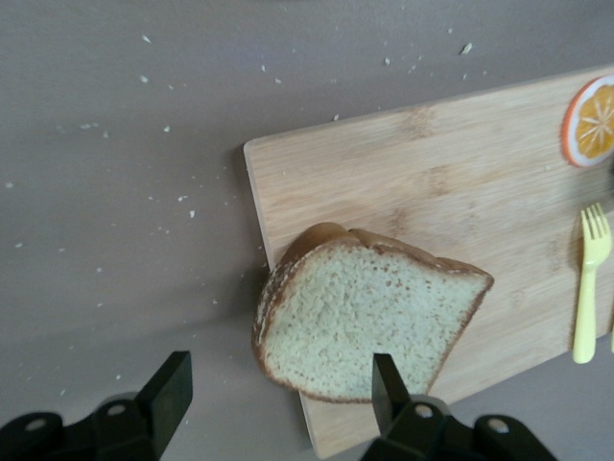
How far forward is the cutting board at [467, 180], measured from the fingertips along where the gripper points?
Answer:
I'd say 77 mm.
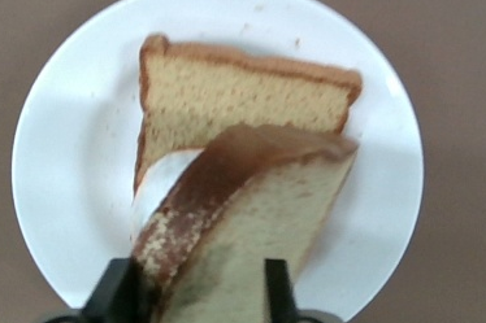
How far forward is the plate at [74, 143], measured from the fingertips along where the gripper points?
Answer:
I'd say 120 mm.
